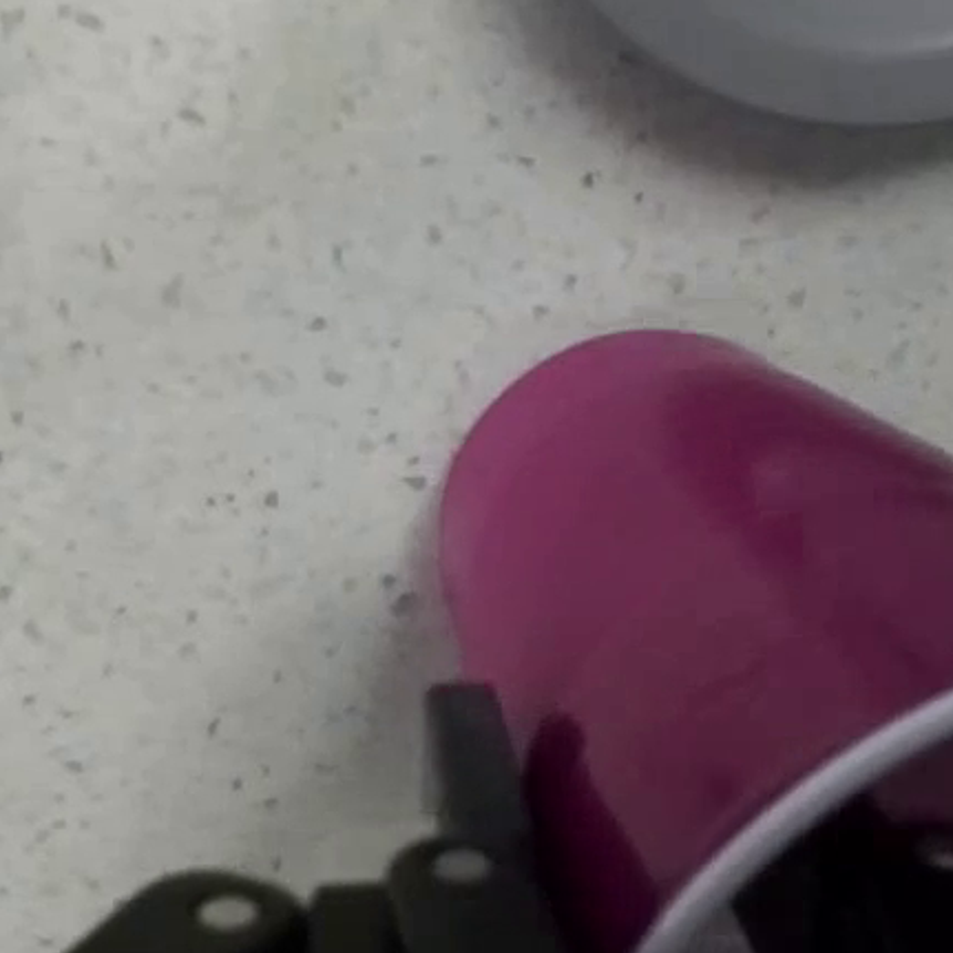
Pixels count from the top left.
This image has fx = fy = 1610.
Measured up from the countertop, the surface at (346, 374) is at 0.000 meters.
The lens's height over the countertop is 0.217 meters.
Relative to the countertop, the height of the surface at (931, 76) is 0.016 meters.
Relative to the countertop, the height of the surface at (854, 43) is 0.015 meters.
